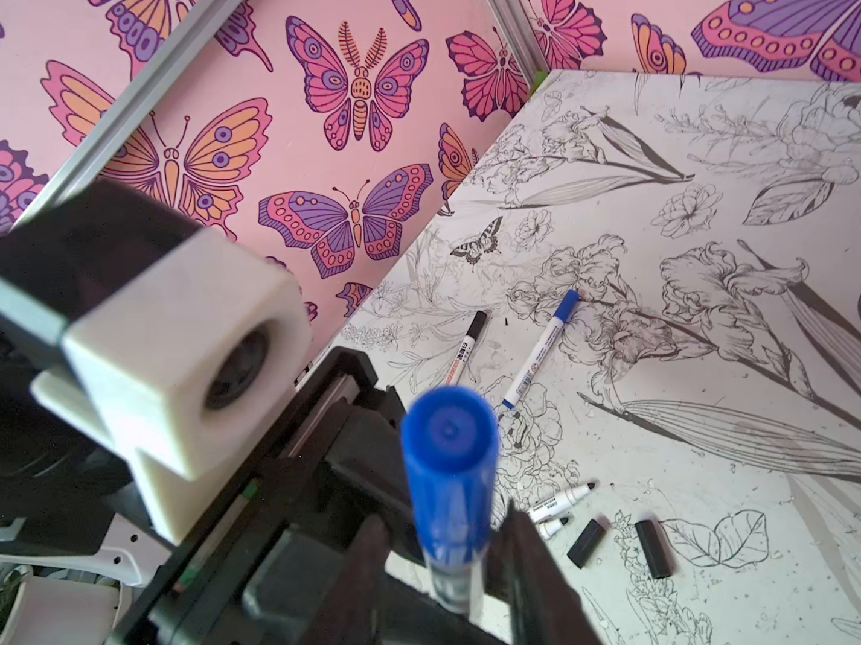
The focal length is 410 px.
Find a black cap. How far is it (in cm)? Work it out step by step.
Pixel: (588, 542)
Edges: (573, 562), (600, 523)
Size in the image = √((600 − 573)² + (562 − 523)²) = 47 px
True size ≈ 3.5 cm
Depth = focal length × true size ÷ size in the image = 410 × 3.5 ÷ 47 = 30.5 cm
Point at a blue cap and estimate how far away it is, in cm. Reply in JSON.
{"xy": [564, 310], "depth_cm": 43.5}
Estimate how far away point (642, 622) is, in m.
0.29
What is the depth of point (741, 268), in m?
0.36
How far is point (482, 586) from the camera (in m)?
0.10
